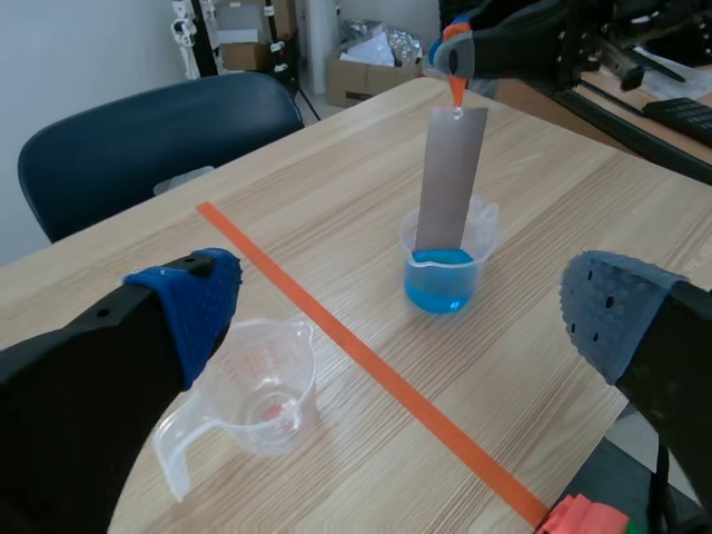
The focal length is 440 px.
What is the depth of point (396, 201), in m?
0.593
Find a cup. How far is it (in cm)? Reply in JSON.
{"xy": [253, 392], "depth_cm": 39.3}
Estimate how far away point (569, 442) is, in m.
0.369
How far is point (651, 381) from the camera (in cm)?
8.7
